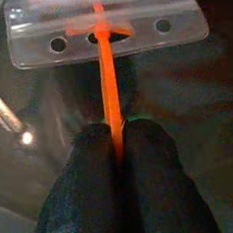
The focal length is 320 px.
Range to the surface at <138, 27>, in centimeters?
~12.8 centimeters
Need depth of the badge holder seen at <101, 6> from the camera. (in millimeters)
~136 millimeters
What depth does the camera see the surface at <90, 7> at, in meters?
~0.136 meters
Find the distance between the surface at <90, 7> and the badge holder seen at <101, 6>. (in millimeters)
~4 millimeters
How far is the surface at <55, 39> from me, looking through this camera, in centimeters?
~12.9 centimeters
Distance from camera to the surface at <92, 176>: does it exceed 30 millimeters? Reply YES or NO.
YES
